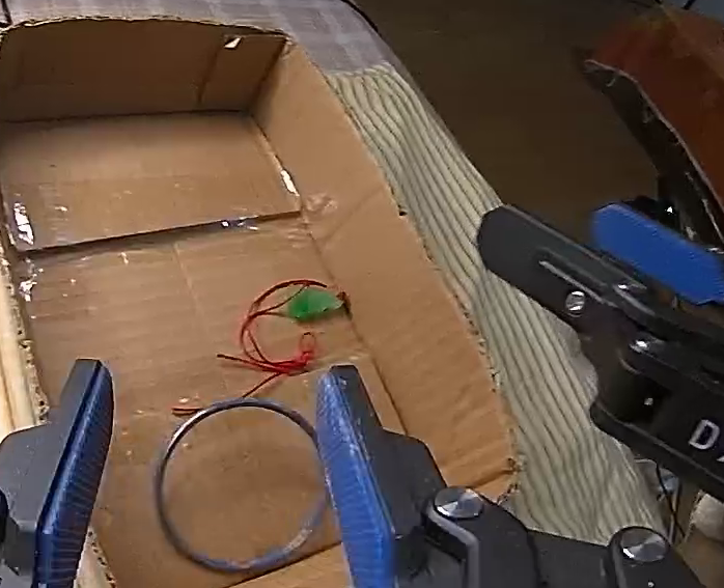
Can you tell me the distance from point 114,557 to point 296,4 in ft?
1.357

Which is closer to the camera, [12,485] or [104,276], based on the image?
[12,485]

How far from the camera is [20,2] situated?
32.7 centimetres

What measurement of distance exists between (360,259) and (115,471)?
0.508 ft

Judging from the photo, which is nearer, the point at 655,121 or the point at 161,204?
the point at 161,204

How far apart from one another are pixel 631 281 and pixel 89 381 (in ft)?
0.404

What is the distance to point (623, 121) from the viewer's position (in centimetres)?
156.2

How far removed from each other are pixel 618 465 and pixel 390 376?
0.628 feet

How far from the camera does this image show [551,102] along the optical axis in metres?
1.402

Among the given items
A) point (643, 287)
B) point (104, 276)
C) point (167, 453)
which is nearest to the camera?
point (643, 287)

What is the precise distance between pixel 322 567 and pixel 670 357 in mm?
169

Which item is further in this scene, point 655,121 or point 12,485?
point 655,121

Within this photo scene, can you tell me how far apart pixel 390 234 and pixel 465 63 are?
1111 mm

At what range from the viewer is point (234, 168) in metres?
0.335

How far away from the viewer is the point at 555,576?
7.8 cm

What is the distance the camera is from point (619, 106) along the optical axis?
1.549 metres

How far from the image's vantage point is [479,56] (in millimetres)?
1351

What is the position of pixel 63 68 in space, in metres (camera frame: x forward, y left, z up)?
(0.268, 0.140, 0.108)

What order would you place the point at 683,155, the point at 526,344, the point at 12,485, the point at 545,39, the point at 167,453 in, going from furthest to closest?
the point at 545,39, the point at 683,155, the point at 526,344, the point at 167,453, the point at 12,485

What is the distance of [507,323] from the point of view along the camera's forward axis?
1.275 ft

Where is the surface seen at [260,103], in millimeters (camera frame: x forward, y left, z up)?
(354, 56, 110)

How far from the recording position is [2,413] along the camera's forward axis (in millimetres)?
218

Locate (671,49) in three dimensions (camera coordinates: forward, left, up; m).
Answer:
(1.392, -0.811, 0.566)
